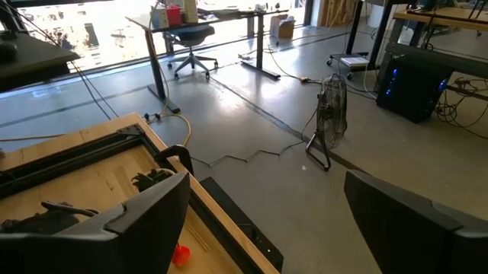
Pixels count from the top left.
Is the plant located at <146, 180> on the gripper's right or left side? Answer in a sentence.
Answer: From the hand's current position, the plant located at <146, 180> is to the left.
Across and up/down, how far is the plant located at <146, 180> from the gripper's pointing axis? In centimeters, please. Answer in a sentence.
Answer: Move the gripper 19.7 cm to the left and 17.6 cm down.
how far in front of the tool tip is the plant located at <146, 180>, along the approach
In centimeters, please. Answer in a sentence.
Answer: Counting only the direction the gripper points, the plant located at <146, 180> is ahead of the jaw tips by 29.6 cm.
